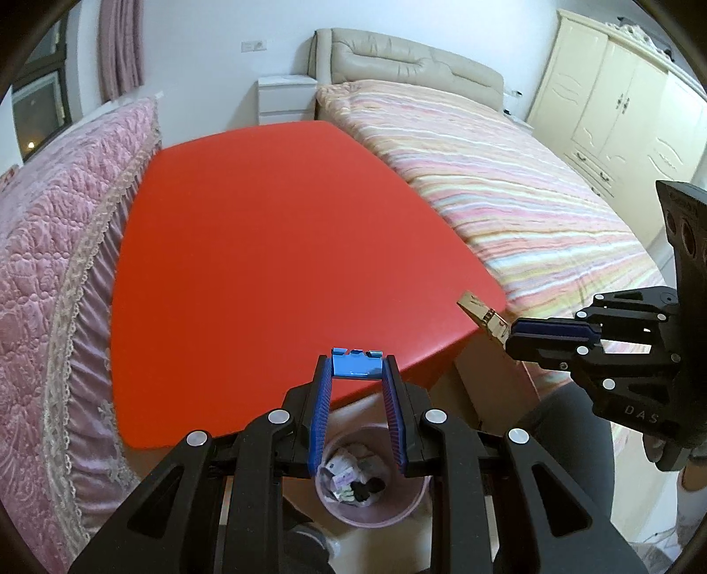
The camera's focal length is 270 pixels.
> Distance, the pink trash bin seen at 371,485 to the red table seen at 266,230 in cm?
Approximately 59.0 centimetres.
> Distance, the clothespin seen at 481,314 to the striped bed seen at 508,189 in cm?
Approximately 80.6 centimetres.
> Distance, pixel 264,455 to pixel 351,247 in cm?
Approximately 32.5 centimetres.
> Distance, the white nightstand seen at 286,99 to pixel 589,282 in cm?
Approximately 169.5 centimetres.
